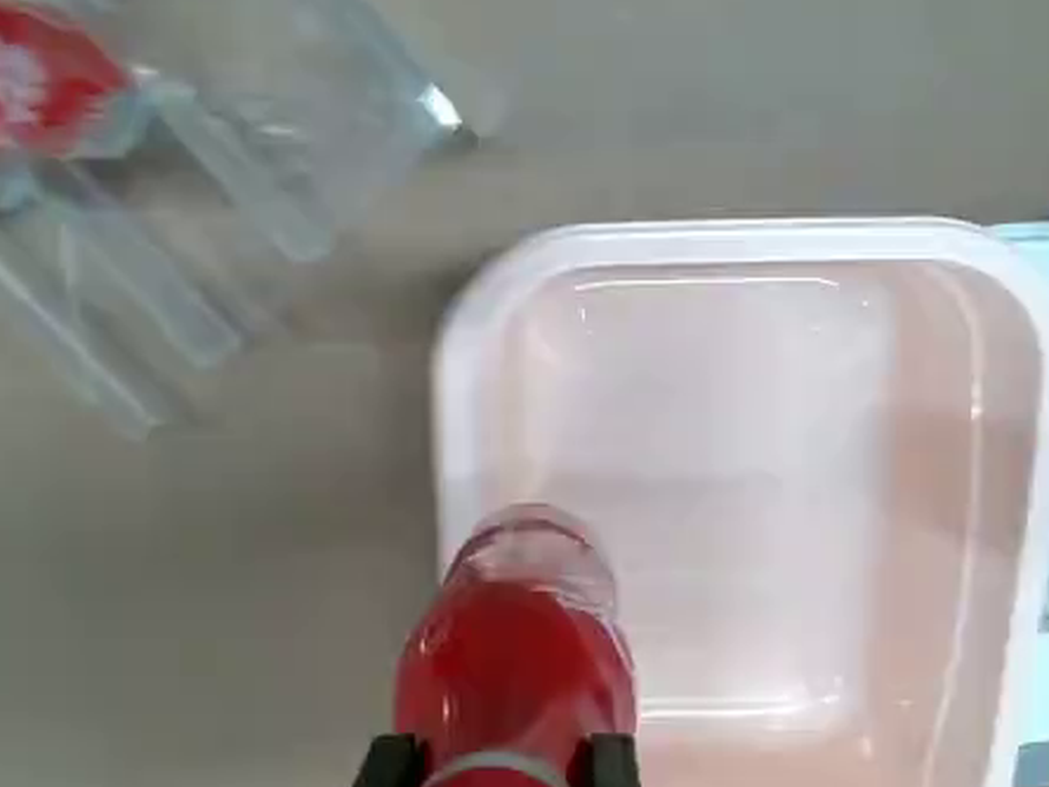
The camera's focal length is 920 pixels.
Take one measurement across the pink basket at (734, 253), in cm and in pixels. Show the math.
Actual size: about 24.5 cm
Edge pixels: (437, 497), (1044, 582)
Size in the image = sqrt((1044 - 437)^2 + (582 - 497)^2) = 613 px
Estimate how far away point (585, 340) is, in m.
0.474
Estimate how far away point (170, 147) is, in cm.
44.7
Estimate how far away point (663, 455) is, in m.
0.493
